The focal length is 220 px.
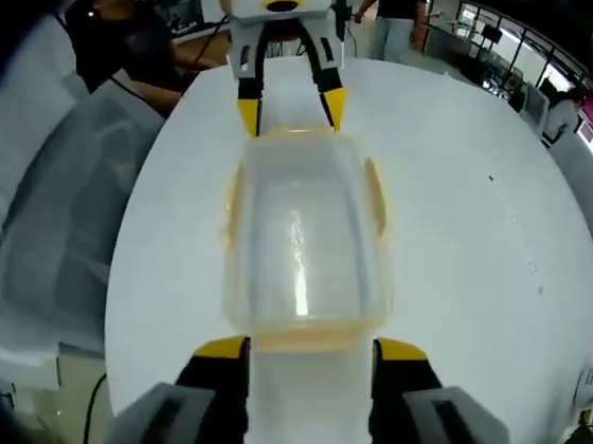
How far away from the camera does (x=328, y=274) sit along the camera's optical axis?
0.207 meters

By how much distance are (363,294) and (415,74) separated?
2.128 feet

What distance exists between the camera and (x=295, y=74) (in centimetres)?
43.3

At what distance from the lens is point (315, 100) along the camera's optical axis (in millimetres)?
360

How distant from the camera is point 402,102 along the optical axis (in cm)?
37.3

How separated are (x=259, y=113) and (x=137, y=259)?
0.221 m

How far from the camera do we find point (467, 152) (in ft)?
0.987

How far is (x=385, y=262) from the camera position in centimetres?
21.0

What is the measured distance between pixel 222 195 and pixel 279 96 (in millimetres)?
241

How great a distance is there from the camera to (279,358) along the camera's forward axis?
16.8cm

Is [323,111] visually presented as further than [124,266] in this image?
Yes

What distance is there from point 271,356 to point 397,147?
316 mm

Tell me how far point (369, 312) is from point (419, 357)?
120 mm

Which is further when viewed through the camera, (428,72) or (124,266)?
(428,72)

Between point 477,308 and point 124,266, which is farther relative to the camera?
point 124,266

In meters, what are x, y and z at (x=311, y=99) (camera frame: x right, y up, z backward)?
(0.026, 0.224, -0.363)

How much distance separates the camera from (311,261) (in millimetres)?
214

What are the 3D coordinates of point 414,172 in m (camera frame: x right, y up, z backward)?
(0.161, 0.069, -0.270)

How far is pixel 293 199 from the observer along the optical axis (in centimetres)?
25.0

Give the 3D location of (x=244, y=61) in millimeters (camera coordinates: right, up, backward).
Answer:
(-53, 157, -172)

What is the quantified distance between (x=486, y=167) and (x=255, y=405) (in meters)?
0.485

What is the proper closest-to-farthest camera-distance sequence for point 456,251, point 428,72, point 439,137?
point 456,251, point 439,137, point 428,72

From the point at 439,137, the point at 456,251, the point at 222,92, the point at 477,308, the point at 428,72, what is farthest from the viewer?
the point at 428,72
